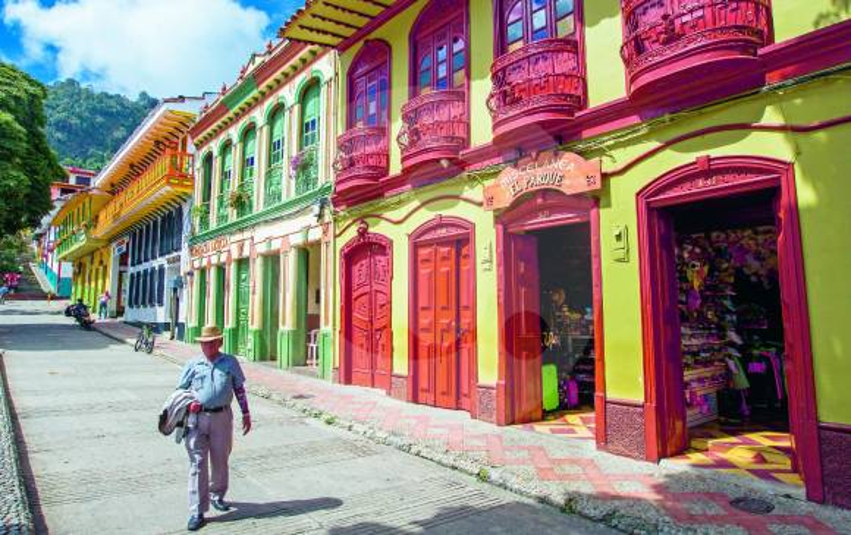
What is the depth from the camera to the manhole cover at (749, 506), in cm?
468.4
